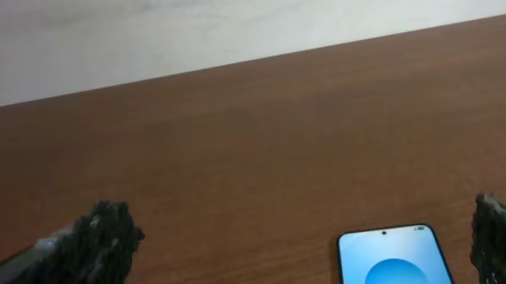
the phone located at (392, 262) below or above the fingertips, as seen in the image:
below
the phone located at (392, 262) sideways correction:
0.06 m right
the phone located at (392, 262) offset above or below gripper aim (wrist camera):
0.15 m down
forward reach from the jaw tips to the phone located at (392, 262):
0.11 m
